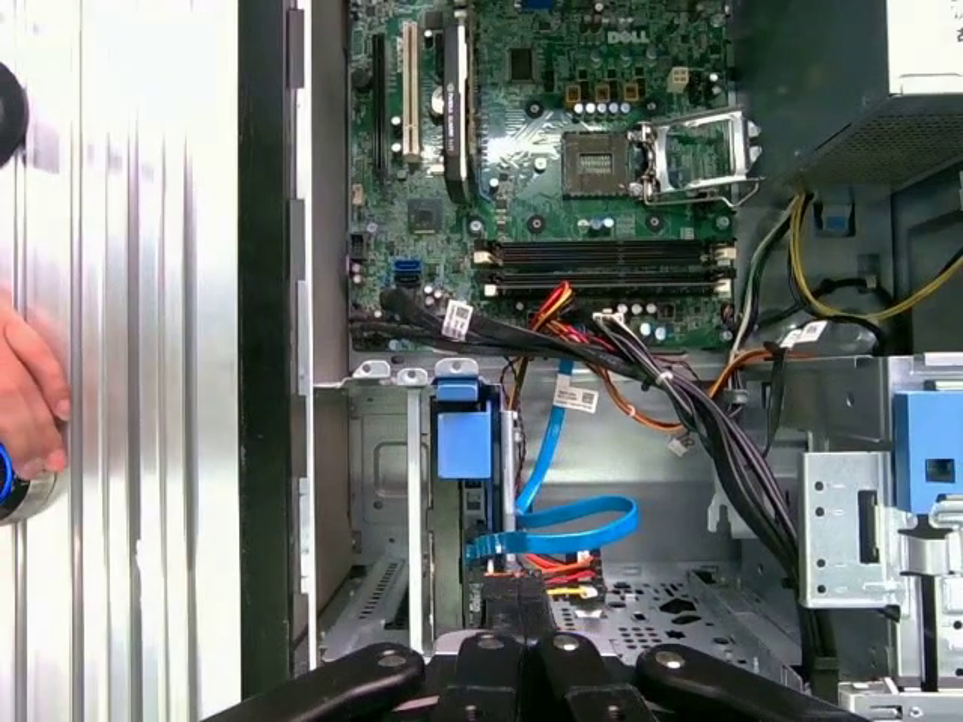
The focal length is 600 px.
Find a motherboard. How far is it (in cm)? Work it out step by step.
Location: (506, 184)
Opposite edges: (351, 175), (730, 175)
Span in the image = 730 - 351 = 379 px
Real span ≈ 24.0 cm
Distance from the camera = focal length * real span / span in the image = 600 * 24.0 / 379 = 38.0 cm
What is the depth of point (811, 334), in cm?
29.0
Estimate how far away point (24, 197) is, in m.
0.408
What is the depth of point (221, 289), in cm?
40.1
